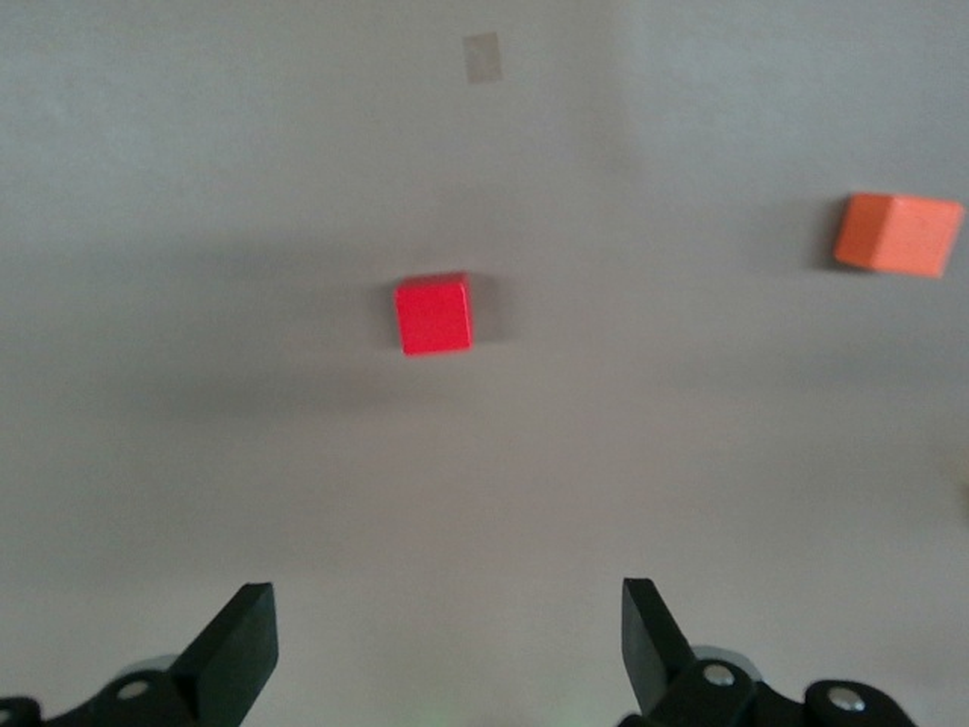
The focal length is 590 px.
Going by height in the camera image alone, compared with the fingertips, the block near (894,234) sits higher.
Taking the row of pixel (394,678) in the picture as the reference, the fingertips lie above it.
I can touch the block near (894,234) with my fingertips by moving 28.3 cm right, 13.4 cm up and 24.2 cm forward.
